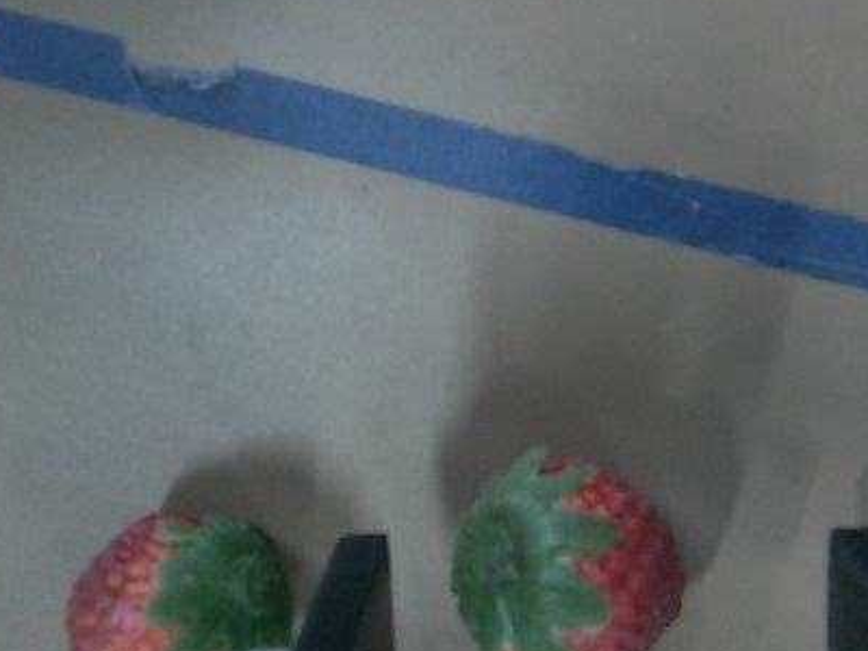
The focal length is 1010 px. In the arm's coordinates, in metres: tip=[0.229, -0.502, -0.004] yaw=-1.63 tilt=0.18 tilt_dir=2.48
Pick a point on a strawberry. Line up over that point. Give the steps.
Strawberry: at (183, 593)
Where the gripper would land: (607, 578)
Gap right in the image ≈ -0.061 m
Gap up in the image ≈ 0.009 m
Image right, in the arm's axes = (cos(yaw), sin(yaw)) = (cos(-1.63), sin(-1.63)) = (-0.059, -0.998)
Image up, in the arm's axes = (-sin(yaw), cos(yaw)) = (0.998, -0.059)
Move = gap right * image right + gap up * image up = -0.061 * (-0.059, -0.998) + 0.009 * (0.998, -0.059) = (0.013, 0.060) m
New position = tip + move = (0.229, -0.502) + (0.013, 0.060) = (0.242, -0.442) m
Distance to move = sqrt(0.013^2 + 0.060^2) = 0.061 m
Lined up before moving (within 0.02 m)? 0.061 >= 0.02, so no
